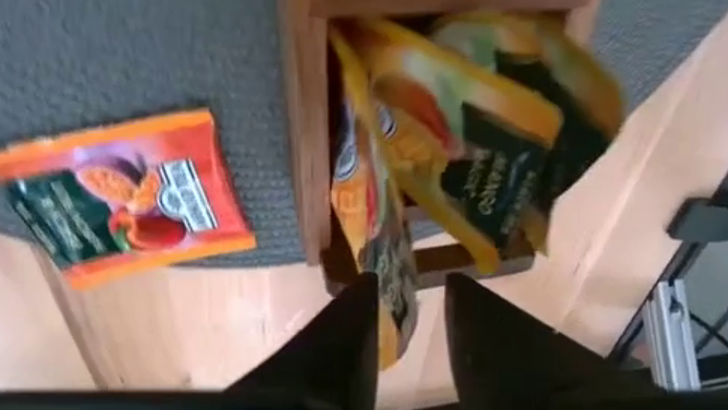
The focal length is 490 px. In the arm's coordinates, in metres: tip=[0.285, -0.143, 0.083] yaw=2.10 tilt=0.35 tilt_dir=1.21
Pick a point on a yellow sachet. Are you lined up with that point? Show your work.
Yellow sachet: pixel (389, 292)
Going straight down, the gripper lands at: (407, 280)
Error right in the picture ~ -0.004 m
Error up in the picture ~ -0.002 m
Picture right, in the arm's axes = (cos(yaw), sin(yaw)) = (cos(2.10), sin(2.10)) = (-0.505, 0.863)
Picture up, in the arm's axes = (-sin(yaw), cos(yaw)) = (-0.863, -0.505)
Move = error right * picture right + error up * picture up = -0.004 * (-0.505, 0.863) + (-0.002) * (-0.863, -0.505) = (0.004, -0.002) m
Goal = tip + move = (0.285, -0.143) + (0.004, -0.002) = (0.289, -0.145) m
Distance to move = sqrt(0.004**2 + (-0.002)**2) = 0.004 m
Lined up (within 0.02 m)? 0.004 < 0.02, so yes
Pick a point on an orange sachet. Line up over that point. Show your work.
Orange sachet: pixel (119, 194)
Going straight down, the gripper lands at: (407, 280)
Error right in the picture ~ -0.083 m
Error up in the picture ~ -0.017 m (as if seen from straight overhead; perspective puts the point's pixel above the landing spot)
Picture right, in the arm's axes = (cos(yaw), sin(yaw)) = (cos(2.10), sin(2.10)) = (-0.505, 0.863)
Picture up, in the arm's axes = (-sin(yaw), cos(yaw)) = (-0.863, -0.505)
Move = error right * picture right + error up * picture up = -0.083 * (-0.505, 0.863) + (-0.017) * (-0.863, -0.505) = (0.057, -0.063) m
Goal = tip + move = (0.285, -0.143) + (0.057, -0.063) = (0.342, -0.206) m
Distance to move = sqrt(0.057**2 + (-0.063)**2) = 0.085 m
Lined up to begin with (within 0.02 m)? 0.085 >= 0.02, so no
